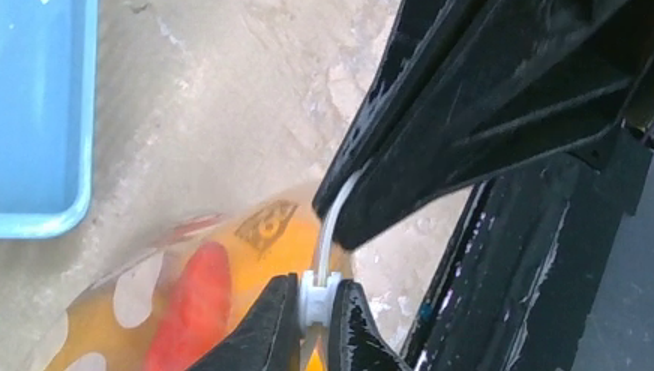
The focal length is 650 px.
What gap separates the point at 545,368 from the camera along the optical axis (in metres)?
0.449

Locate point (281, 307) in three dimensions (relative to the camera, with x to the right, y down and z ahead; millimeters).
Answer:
(-8, 23, 121)

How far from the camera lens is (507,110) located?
0.470ft

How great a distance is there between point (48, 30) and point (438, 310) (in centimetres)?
29.9

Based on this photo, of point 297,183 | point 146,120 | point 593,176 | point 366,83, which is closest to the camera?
point 146,120

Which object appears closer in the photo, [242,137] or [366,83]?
[242,137]

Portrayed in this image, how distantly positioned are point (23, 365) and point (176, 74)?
0.611ft

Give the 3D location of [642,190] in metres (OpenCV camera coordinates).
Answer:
(0.260, 0.004, 0.521)

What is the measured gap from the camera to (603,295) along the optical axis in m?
0.482

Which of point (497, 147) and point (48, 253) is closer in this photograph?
point (497, 147)

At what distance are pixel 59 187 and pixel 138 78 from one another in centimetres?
8.1

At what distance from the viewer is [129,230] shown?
0.375 metres

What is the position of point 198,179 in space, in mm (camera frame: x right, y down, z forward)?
(-78, -4, 397)

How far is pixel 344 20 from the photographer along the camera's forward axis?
18.10 inches

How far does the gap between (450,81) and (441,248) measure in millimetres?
327

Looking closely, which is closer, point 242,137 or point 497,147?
point 497,147

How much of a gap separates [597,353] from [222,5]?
36.4 centimetres

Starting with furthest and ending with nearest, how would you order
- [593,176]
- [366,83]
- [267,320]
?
[593,176] > [366,83] > [267,320]

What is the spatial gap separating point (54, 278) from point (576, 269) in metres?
0.357

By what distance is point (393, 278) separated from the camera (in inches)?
16.97

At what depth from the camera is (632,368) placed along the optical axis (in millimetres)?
478

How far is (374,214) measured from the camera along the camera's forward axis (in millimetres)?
153

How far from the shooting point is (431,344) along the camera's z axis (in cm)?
42.7
